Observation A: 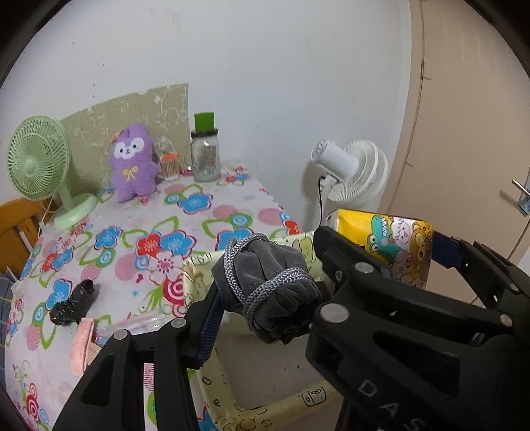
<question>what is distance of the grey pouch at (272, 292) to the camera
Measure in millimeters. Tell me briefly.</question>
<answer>Roughly 87 millimeters from the viewpoint.</answer>
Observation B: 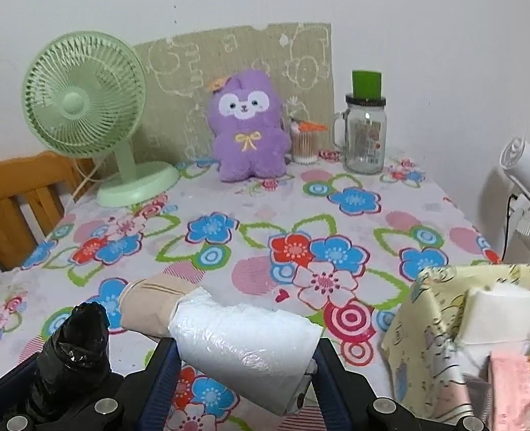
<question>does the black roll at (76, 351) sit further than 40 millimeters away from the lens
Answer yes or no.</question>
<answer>Yes</answer>
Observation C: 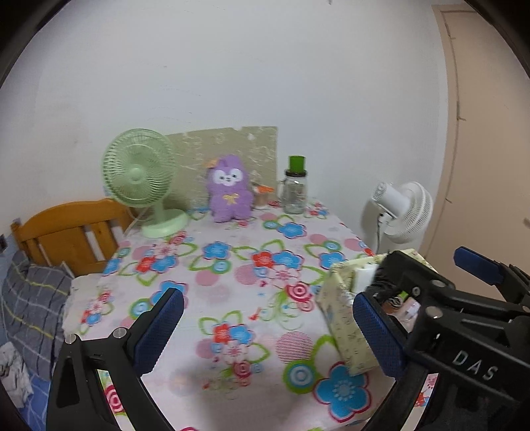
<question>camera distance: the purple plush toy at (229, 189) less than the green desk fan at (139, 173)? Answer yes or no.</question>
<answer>No</answer>
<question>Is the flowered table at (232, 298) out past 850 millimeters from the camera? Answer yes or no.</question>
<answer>No</answer>
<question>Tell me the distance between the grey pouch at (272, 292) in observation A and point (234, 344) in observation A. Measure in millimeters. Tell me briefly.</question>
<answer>Close to 162 millimeters.</answer>
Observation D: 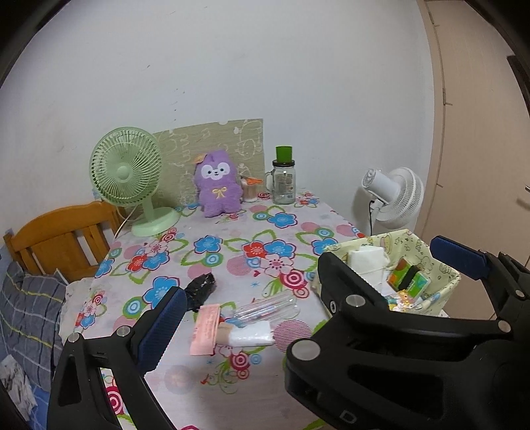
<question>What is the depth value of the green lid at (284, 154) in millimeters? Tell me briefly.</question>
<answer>Close to 600 millimeters.</answer>
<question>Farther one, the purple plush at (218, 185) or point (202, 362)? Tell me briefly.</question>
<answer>Probably the purple plush at (218, 185).</answer>
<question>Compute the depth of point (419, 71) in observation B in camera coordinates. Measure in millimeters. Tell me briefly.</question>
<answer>581 millimeters.</answer>
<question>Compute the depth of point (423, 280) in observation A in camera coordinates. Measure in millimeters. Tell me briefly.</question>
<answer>About 102 millimeters.</answer>
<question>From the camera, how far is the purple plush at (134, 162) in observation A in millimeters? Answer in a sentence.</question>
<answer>The depth is 427 millimeters.</answer>
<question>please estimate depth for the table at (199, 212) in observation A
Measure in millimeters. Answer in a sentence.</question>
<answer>The table at (199, 212) in observation A sits about 418 millimeters away.</answer>
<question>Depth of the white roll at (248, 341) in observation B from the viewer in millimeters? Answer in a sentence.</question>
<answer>It's about 102 millimeters away.</answer>
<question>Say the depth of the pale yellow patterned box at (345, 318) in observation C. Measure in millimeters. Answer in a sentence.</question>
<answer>The camera is 243 millimeters from the pale yellow patterned box at (345, 318) in observation C.</answer>
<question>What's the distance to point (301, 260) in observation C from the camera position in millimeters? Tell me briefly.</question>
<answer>About 467 millimeters.</answer>
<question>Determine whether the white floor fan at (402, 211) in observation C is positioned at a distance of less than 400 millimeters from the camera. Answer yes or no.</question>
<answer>No</answer>
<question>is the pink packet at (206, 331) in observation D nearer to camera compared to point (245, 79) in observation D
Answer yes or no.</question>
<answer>Yes</answer>
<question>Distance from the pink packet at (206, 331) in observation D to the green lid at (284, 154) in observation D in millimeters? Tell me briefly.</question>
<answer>Approximately 529 millimeters.</answer>
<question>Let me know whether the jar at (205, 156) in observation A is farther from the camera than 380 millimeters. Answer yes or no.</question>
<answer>Yes</answer>
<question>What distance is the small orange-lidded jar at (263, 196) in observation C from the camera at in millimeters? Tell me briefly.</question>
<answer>Maybe 689 millimeters.</answer>
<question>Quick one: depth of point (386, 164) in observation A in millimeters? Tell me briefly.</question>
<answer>Maybe 591 millimeters.</answer>
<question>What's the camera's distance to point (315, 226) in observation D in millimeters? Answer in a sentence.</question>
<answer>The camera is 544 millimeters from point (315, 226) in observation D.</answer>
